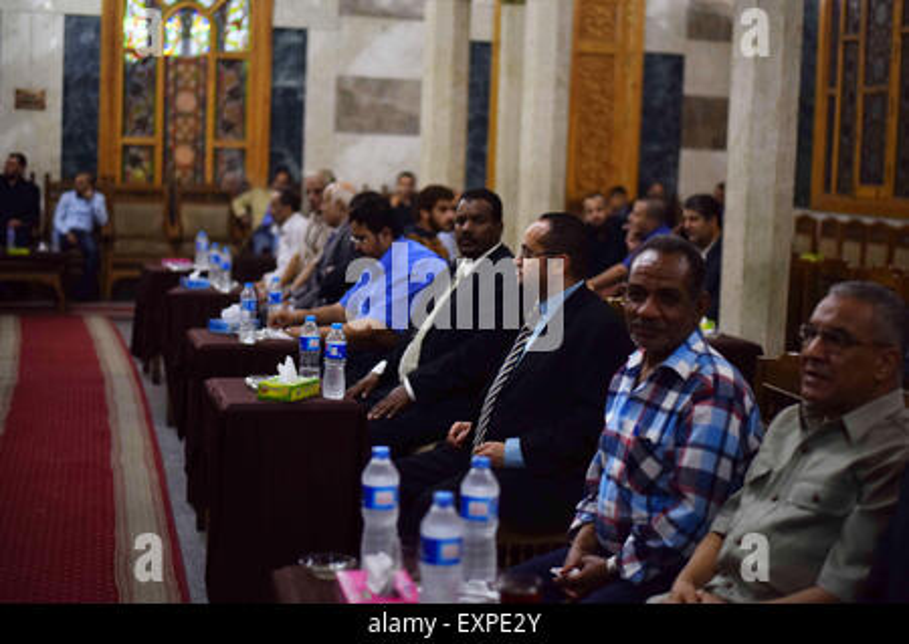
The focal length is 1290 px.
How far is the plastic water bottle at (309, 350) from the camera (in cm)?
480.1
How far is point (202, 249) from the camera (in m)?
9.45
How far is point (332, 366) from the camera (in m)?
4.47
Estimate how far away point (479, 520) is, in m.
2.45
